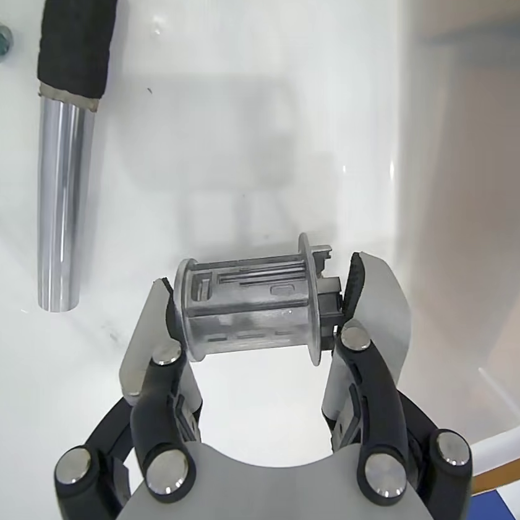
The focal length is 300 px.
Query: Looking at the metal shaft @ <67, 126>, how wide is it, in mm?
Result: about 17mm
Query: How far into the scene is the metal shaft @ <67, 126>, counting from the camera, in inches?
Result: about 4in
